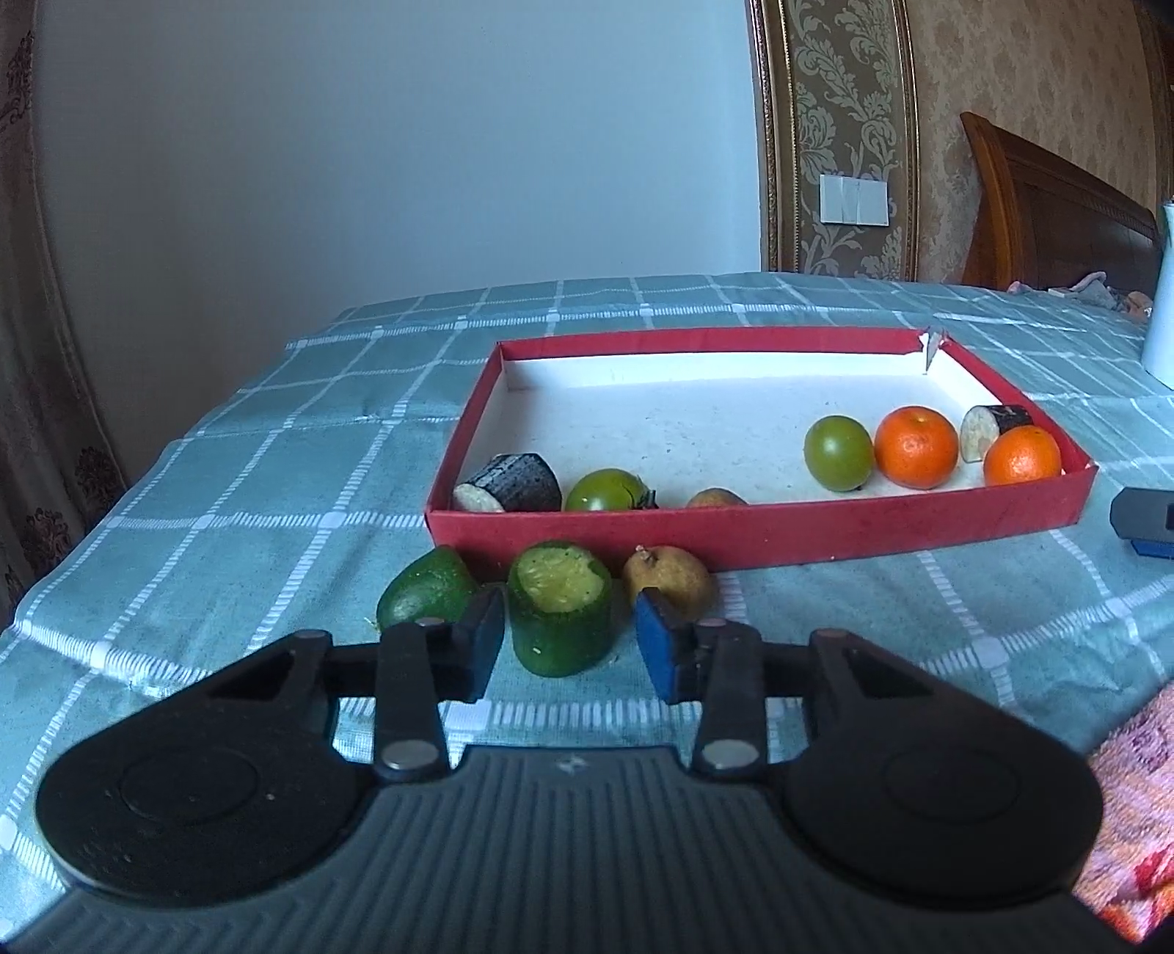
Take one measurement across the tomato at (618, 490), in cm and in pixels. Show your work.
Physical size ≈ 3.0 cm
Endpoints: (570, 490), (651, 490)
Apparent size = 651 - 570 = 81 px
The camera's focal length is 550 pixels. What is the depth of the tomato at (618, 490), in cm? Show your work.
Distance from the camera = focal length × physical size / apparent size = 550 × 3.0 / 81 = 20.4 cm
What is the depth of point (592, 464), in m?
0.272
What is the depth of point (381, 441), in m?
0.317
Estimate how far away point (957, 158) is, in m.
0.871
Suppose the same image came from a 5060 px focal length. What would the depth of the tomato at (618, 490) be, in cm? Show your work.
Distance from the camera = focal length × physical size / apparent size = 5060 × 3.0 / 81 = 187.4 cm
